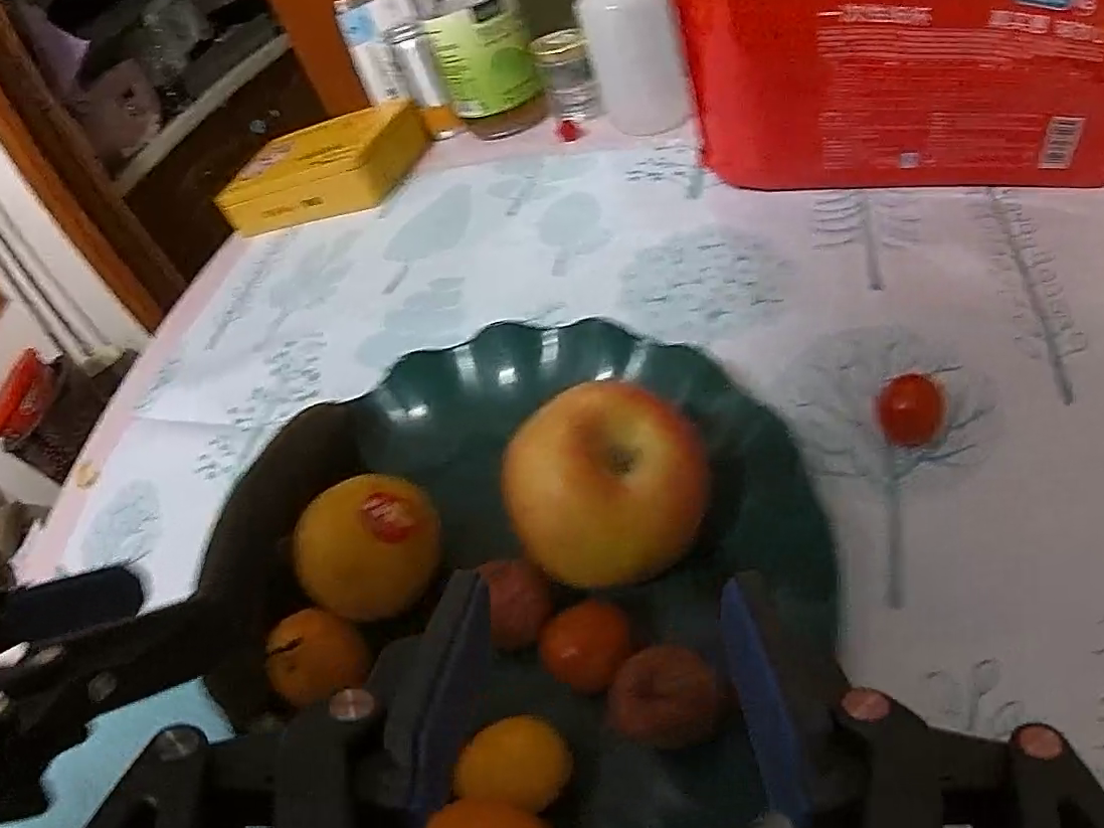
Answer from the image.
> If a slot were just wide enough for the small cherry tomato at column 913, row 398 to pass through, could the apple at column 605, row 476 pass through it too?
No.
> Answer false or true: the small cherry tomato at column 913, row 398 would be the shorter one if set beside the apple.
True.
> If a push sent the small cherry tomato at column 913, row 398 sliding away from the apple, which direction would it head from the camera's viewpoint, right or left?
Right.
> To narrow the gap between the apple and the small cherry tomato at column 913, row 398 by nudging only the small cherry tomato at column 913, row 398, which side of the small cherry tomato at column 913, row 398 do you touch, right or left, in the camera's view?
Right.
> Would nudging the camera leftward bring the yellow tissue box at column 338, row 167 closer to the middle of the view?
Yes.
